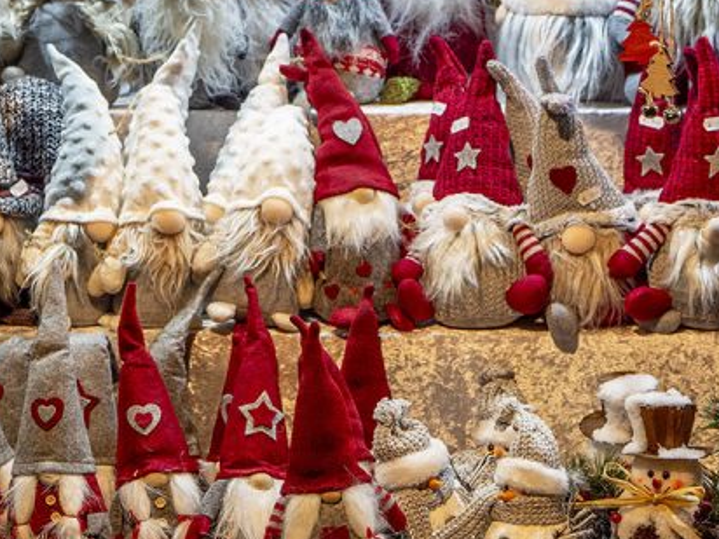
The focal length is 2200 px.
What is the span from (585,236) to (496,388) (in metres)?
0.32

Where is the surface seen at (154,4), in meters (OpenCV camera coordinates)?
(-0.40, -0.52, 4.31)

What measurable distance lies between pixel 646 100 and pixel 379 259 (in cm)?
57

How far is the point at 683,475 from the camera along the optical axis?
3464mm

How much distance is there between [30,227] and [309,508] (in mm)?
924

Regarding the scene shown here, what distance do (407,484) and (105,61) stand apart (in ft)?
4.18

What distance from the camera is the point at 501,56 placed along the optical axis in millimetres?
4379

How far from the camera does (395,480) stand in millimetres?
3492

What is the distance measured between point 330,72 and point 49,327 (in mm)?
737

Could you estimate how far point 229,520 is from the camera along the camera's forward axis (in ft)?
11.6

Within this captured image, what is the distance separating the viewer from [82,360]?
12.3ft

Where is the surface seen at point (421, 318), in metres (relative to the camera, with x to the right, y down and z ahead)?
(0.11, 0.09, 3.90)

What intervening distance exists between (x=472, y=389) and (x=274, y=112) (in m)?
0.64

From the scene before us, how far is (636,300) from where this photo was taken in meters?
3.79

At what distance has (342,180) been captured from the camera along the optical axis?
155 inches

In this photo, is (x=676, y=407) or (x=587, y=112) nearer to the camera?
(x=676, y=407)

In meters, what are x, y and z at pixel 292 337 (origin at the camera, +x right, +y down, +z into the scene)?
(-0.12, 0.12, 3.89)

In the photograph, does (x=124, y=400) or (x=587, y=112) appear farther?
(x=587, y=112)

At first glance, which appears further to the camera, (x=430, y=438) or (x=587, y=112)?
(x=587, y=112)

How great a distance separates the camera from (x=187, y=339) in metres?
3.87

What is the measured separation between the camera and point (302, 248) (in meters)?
3.93
